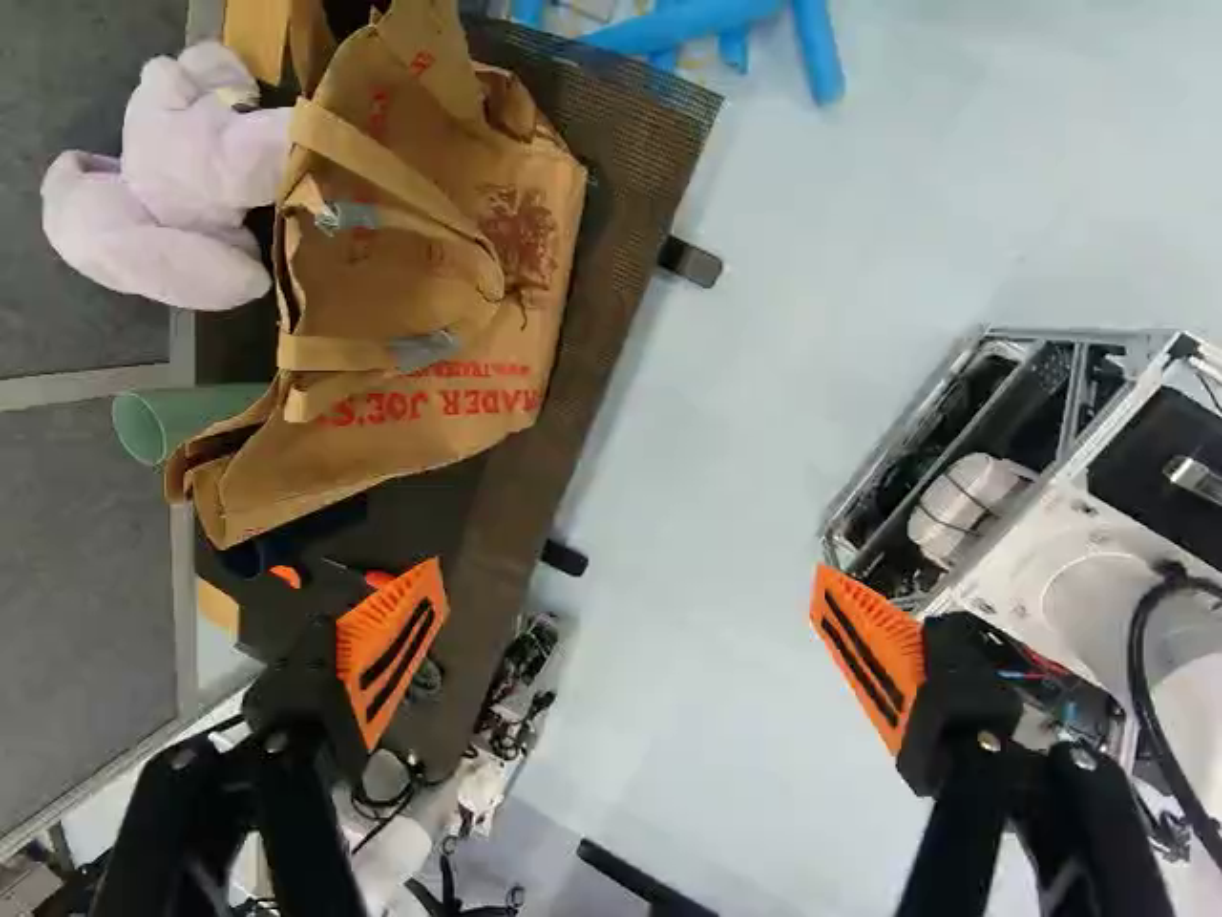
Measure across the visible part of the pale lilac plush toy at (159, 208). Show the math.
Real span ≈ 23.6 cm
Edges: (148, 297), (179, 56)
Span in the image = sqrt((179 - 148)^2 + (297 - 56)^2) = 243 px
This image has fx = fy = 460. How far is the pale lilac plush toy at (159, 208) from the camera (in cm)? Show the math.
Distance from the camera = focal length * real span / span in the image = 460 * 23.6 / 243 = 44.7 cm
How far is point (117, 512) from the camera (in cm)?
70.6
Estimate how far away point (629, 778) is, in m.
1.63
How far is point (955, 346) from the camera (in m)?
0.94
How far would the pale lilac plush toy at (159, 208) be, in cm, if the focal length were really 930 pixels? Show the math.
Distance from the camera = focal length * real span / span in the image = 930 * 23.6 / 243 = 90.3 cm
